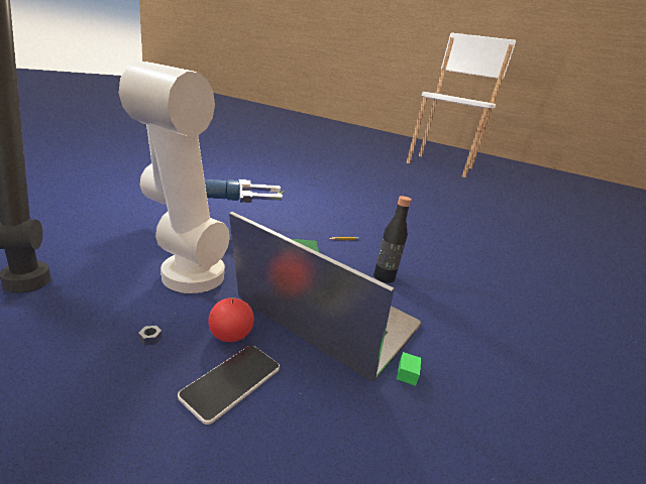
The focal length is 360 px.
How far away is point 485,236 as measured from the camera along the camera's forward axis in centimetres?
141.8

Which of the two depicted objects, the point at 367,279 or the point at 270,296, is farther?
the point at 270,296

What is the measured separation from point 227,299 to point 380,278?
0.445 metres

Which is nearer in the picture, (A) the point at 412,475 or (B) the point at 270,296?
(A) the point at 412,475

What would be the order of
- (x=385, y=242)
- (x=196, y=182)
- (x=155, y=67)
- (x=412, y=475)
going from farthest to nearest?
(x=385, y=242) > (x=196, y=182) > (x=155, y=67) > (x=412, y=475)

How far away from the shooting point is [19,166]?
662mm

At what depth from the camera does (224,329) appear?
0.640 metres

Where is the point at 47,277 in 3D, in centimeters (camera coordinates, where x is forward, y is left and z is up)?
(74.5, 56.6, -7.4)

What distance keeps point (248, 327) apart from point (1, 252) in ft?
2.072

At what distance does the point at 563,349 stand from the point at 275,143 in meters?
2.009

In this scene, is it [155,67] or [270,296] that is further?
[270,296]

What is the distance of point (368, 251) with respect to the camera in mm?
1130

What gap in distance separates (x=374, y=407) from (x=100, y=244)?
776 millimetres

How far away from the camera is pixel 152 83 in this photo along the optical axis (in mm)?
580

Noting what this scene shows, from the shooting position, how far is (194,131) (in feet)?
2.084

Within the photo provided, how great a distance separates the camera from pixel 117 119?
2.315 metres

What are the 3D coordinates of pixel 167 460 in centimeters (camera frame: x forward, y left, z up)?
(47.0, 20.3, -28.4)

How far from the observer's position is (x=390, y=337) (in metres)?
0.748

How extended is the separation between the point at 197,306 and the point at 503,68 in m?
2.545

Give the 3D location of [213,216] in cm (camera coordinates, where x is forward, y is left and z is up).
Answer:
(118.8, 36.0, 8.5)

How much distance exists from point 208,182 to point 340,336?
1.976 feet

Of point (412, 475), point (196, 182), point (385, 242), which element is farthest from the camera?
point (385, 242)

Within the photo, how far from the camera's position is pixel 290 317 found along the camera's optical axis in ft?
2.331
